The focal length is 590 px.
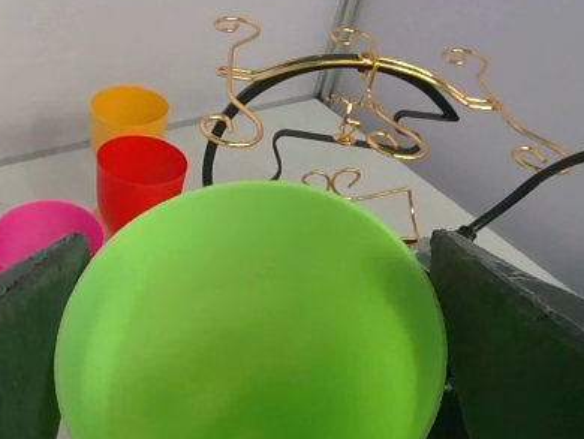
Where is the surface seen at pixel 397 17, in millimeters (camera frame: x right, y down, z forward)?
(174, -333, 945)

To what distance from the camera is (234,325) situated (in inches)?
5.75

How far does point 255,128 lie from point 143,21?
258mm

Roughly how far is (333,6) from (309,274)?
0.932 metres

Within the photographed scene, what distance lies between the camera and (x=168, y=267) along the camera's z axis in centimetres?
14.2

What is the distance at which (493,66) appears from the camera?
0.852m

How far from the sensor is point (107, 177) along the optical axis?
50.2 cm

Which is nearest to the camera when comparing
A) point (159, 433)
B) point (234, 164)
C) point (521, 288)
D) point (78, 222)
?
point (521, 288)

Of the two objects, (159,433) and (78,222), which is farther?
(78,222)

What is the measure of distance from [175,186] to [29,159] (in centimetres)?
35.0

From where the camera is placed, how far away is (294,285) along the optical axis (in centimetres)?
14.7

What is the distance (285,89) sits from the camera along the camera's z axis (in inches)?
41.01

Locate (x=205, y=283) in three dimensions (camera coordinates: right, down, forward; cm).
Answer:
(-2.2, 1.6, 14.6)

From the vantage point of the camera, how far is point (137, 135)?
55.5 cm

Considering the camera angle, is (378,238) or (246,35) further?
(246,35)

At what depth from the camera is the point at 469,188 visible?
943mm

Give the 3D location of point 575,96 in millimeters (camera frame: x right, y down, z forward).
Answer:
(379, -165, 780)

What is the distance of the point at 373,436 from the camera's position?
13.0 cm

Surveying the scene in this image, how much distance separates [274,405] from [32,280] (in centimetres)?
6.3

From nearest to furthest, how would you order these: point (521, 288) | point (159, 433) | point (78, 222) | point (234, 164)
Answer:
point (521, 288) < point (159, 433) < point (78, 222) < point (234, 164)

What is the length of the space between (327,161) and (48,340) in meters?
0.809

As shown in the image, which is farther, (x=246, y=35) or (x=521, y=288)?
(x=246, y=35)
